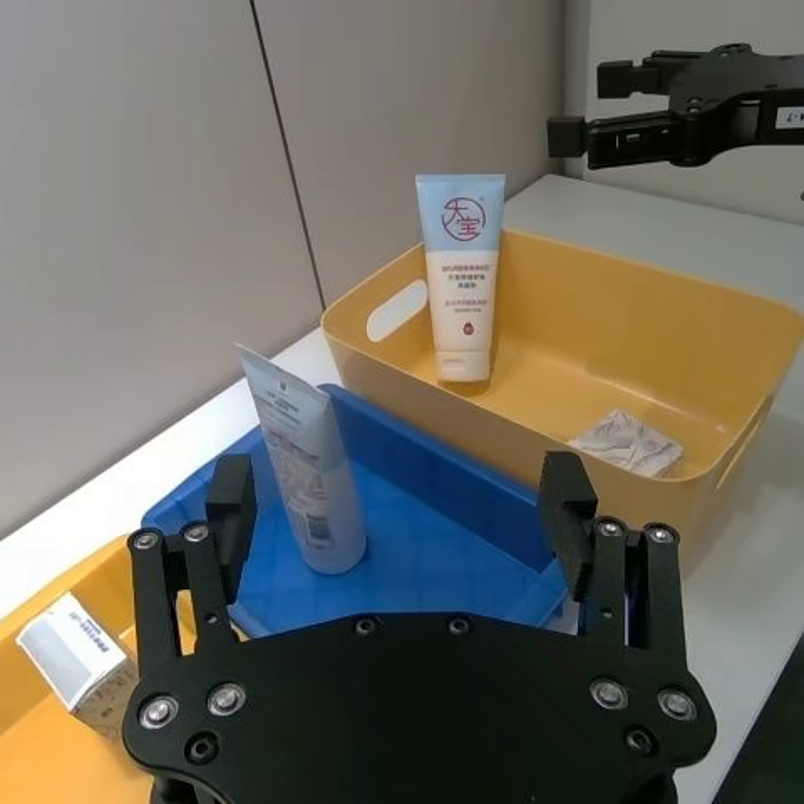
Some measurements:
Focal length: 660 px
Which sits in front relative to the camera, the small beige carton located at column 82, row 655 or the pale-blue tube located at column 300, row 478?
the small beige carton
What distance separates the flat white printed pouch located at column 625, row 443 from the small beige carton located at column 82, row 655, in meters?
0.399 m
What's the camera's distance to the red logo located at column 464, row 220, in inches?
19.7 in
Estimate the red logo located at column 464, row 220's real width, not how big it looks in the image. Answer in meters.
0.032 m
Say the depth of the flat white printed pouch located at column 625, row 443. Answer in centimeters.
50.8 cm
